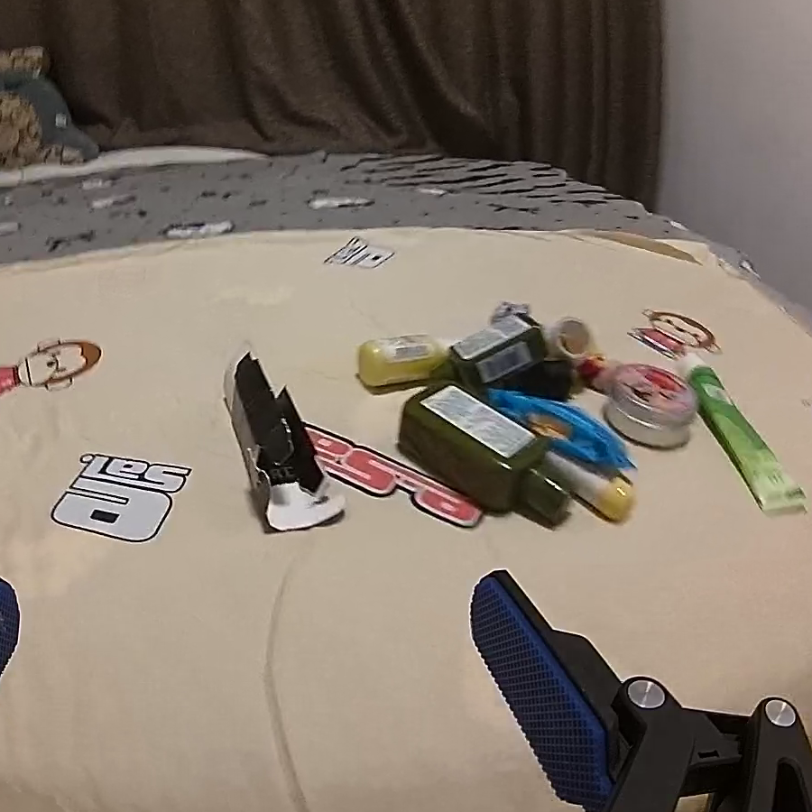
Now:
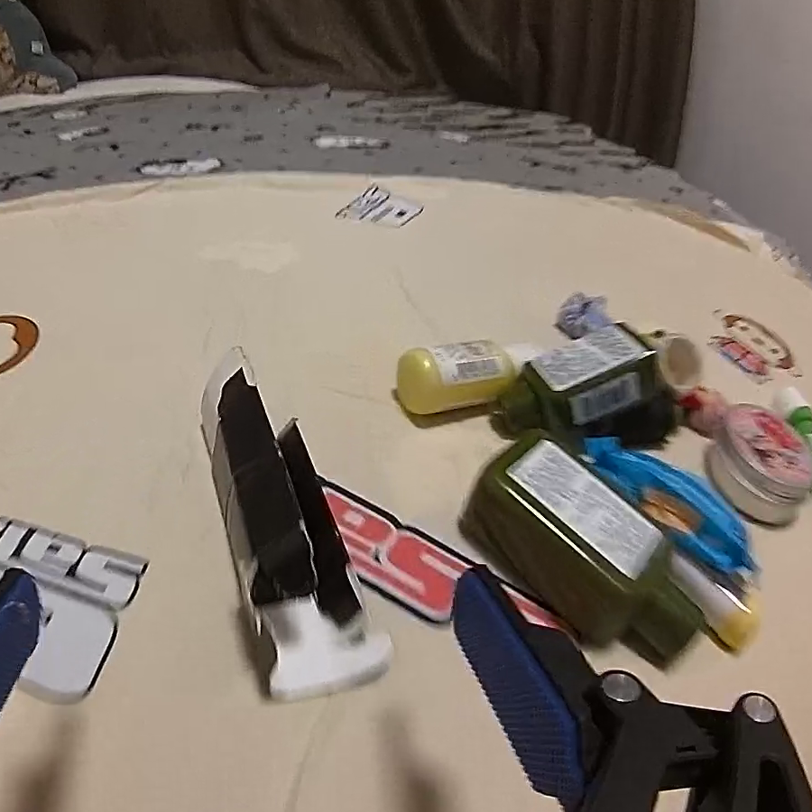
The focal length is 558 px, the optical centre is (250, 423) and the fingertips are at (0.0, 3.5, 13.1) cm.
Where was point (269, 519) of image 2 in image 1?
[265, 421]
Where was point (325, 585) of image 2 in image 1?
[301, 467]
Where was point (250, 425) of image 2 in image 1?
[254, 380]
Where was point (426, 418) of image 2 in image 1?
[378, 388]
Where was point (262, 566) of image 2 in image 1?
[261, 448]
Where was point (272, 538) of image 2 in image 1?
[266, 430]
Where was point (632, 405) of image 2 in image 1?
[527, 366]
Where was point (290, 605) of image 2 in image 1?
[282, 485]
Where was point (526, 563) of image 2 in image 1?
[440, 462]
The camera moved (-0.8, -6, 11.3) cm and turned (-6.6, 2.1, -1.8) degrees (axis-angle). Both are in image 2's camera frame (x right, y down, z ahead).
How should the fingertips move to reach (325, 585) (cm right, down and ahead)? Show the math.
In image 1: (301, 467)
Lens distortion: small
Without the rotation = (301, 467) rotated by (6.6, -2.1, 1.8) degrees = (280, 404)
Parallax in y = 404 − 585 = -181 px
Pixels from centre = 404 − 423 = -19 px
Depth = (focal length × move down − pixels from centre × move ahead) / parallax = (558 × (-6) − (-19) × 11.3) / (-181) = (-3348 − (-214.7)) / (-181) = -3133.3 / (-181) = 17.3 cm
Right of the camera ≈ 2.4 cm
Down from the camera ≈ 5.2 cm
From the fingertips = (right, down, depth) − fingertips = (2.4, 5.2, 17.3) − (0.0, 3.5, 13.1) = (2.4, 1.7, 4.2) cm
Is that point where the fingertips would close? no
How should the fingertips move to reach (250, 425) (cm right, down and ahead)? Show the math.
In image 1: (254, 380)
Lens distortion: small
Without the rotation = (254, 380) rotated by (6.6, -2.1, 1.8) degrees = (236, 314)
Parallax in y = 314 − 425 = -111 px
Pixels from centre = 314 − 423 = -109 px
Depth = (focal length × move down − pixels from centre × move ahead) / parallax = (558 × (-6) − (-109) × 11.3) / (-111) = (-3348 − (-1231.7)) / (-111) = -2116.3 / (-111) = 19.1 cm
Right of the camera = (x − centre x) × depth / focal length = (250 − 250) × 19.1 / 558 = 0.0 cm
Down from the camera = (y − centre y) × depth / focal length = (425 − 423) × 19.1 / 558 = 0.1 cm
From the fingertips = (right, down, depth) − fingertips = (0.0, 0.1, 19.1) − (0.0, 3.5, 13.1) = (0.0, -3.4, 6.0) cm
Is that point where the fingertips would close? no
